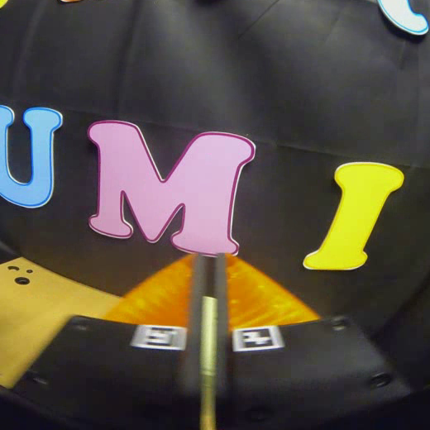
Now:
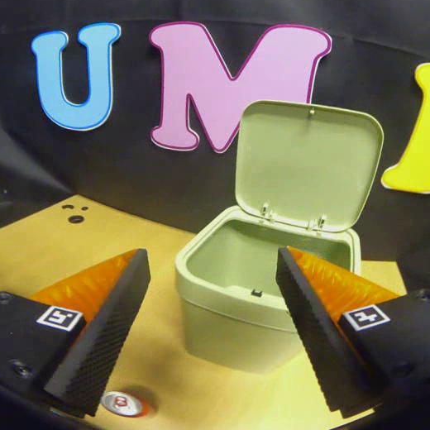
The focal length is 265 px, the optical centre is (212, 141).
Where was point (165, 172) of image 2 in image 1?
[103, 249]
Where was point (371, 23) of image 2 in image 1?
[297, 127]
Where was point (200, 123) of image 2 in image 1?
[133, 217]
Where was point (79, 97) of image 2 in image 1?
[23, 176]
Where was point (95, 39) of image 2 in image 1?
[38, 123]
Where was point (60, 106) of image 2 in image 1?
[6, 181]
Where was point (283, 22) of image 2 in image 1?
[211, 129]
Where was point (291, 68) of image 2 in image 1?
[216, 174]
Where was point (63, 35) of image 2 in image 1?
[10, 112]
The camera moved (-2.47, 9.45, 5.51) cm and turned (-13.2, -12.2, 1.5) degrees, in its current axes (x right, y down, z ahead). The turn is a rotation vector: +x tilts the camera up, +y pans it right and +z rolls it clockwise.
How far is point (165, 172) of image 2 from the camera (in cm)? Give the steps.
Same point in image 1: (103, 249)
Lens distortion: too large to triangulate
Depth by eye ≈ 62.4 cm
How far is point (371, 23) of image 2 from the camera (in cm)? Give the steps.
Same point in image 1: (297, 127)
Lens distortion: too large to triangulate
Depth by eye ≈ 35.4 cm
